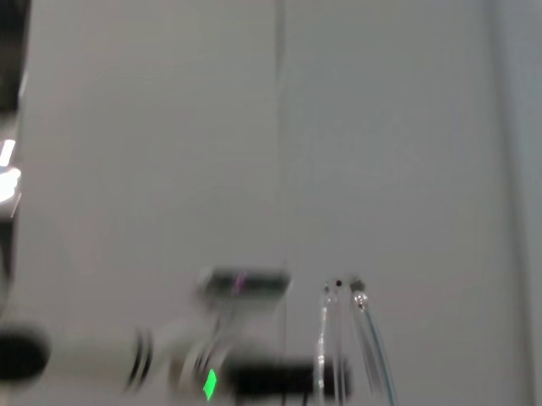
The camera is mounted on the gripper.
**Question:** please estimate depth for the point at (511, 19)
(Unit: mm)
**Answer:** About 746 mm.

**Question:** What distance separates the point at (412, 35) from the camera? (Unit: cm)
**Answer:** 74.3 cm or so.

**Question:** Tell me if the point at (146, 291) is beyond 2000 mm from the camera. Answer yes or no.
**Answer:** no

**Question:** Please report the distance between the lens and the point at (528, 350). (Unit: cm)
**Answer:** I'd estimate 72.0 cm.

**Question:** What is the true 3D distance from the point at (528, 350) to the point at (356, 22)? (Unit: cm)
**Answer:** They're about 52.1 cm apart.

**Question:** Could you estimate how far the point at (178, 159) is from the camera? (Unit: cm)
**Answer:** Approximately 70.6 cm.

